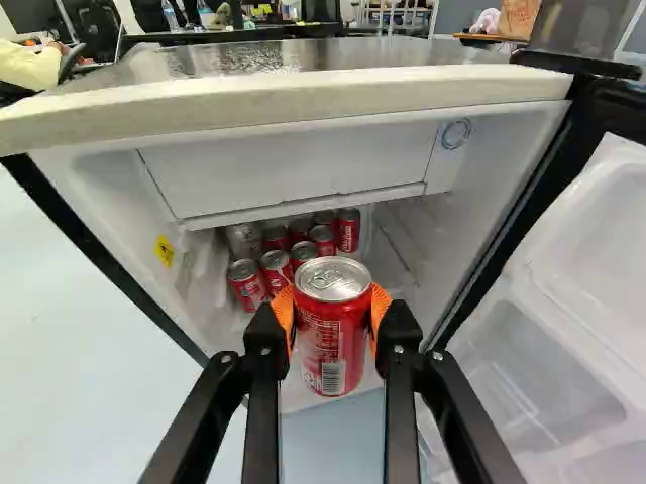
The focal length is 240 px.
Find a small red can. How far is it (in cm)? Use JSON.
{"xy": [321, 234], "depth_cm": 50.1}
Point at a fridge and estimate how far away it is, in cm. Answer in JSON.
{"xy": [490, 171], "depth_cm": 29.4}
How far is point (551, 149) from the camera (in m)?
0.232
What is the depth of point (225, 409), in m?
0.114
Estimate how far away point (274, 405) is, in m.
0.099
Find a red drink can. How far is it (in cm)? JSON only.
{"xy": [277, 269], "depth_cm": 43.9}
